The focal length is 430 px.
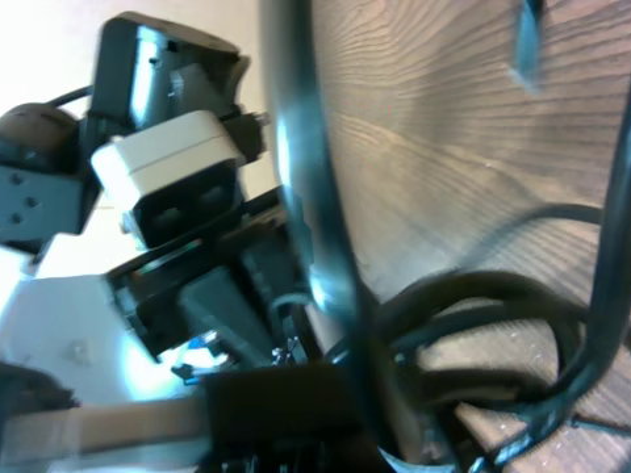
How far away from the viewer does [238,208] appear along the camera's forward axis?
0.190m

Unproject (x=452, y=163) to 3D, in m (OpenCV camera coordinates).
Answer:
(0.100, -0.053, 0.310)

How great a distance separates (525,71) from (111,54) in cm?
21.9

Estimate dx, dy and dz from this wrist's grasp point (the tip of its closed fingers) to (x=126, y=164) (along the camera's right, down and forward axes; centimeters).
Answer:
(-5.8, -5.7, 3.8)

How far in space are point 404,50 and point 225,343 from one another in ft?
1.025

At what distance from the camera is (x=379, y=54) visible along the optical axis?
433 millimetres

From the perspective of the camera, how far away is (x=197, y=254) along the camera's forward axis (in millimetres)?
181

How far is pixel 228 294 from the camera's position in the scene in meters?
0.172

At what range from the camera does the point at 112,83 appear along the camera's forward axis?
0.714 ft

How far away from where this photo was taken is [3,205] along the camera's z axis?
0.711ft

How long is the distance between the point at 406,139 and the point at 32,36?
0.816 meters

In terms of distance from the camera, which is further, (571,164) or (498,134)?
(498,134)

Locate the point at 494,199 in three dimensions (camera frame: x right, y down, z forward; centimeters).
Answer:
(11.1, -2.3, 26.4)

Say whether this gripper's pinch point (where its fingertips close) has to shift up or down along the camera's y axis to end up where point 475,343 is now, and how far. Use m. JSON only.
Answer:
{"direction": "down", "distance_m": 0.040}

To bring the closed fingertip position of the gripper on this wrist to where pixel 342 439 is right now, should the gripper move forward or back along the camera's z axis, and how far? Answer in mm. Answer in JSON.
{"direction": "back", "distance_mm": 32}

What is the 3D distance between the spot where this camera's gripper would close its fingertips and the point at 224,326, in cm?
8.2

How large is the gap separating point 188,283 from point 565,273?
0.181 m

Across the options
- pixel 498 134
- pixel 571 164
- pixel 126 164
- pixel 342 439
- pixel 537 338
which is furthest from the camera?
pixel 498 134

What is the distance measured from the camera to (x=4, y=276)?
0.789 feet

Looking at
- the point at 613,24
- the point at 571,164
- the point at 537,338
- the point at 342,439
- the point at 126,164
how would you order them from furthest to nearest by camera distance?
1. the point at 537,338
2. the point at 571,164
3. the point at 613,24
4. the point at 126,164
5. the point at 342,439

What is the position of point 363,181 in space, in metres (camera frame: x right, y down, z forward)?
(0.056, -0.064, 0.502)

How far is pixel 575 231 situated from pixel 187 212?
180mm

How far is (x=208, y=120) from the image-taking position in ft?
0.472

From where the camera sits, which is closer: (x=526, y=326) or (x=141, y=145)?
(x=141, y=145)

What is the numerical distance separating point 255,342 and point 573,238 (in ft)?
0.523

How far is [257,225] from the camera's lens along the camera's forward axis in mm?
191
